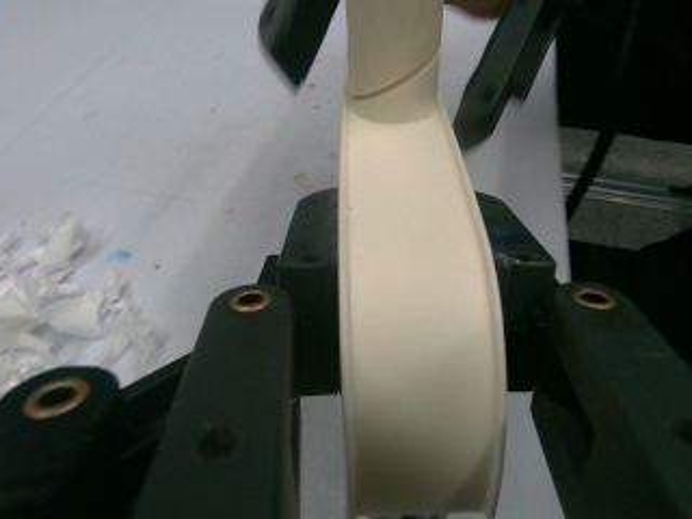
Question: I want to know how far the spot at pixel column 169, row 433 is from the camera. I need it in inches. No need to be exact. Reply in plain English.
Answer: The camera depth at the spot at pixel column 169, row 433 is 2 inches.

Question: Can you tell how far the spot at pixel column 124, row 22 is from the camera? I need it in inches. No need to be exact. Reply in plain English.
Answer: The depth of the spot at pixel column 124, row 22 is 17 inches.

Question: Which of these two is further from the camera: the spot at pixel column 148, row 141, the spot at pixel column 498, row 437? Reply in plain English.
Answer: Depth comparison of the spot at pixel column 148, row 141 and the spot at pixel column 498, row 437: the farther is the spot at pixel column 148, row 141.

